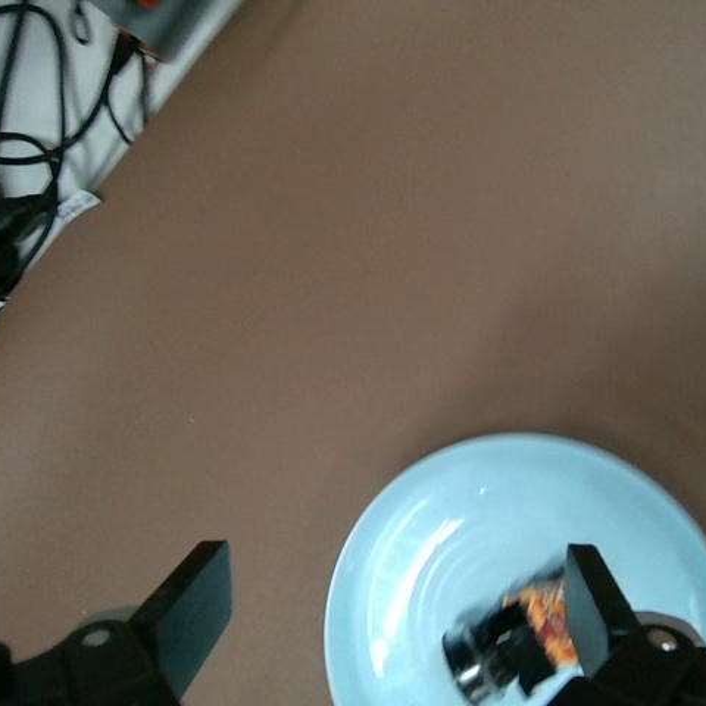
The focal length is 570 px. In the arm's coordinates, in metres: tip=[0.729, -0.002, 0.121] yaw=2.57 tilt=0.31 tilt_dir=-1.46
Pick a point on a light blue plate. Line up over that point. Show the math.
Light blue plate: at (490, 508)
Where the gripper would land: (462, 522)
Error right in the picture: about 0.014 m
Error up in the picture: about 0.006 m
Picture right, in the arm's axes = (cos(yaw), sin(yaw)) = (cos(2.57), sin(2.57)) = (-0.841, 0.541)
Picture up, in the arm's axes = (-sin(yaw), cos(yaw)) = (-0.541, -0.841)
Move = error right * picture right + error up * picture up = 0.014 * (-0.841, 0.541) + 0.006 * (-0.541, -0.841) = (-0.015, 0.003) m
New position = tip + move = (0.729, -0.002) + (-0.015, 0.003) = (0.714, 0.001) m
Length of the move = sqrt((-0.015)^2 + 0.003^2) = 0.015 m
Lined up before the move (within 0.02 m)? 0.015 < 0.02, so yes
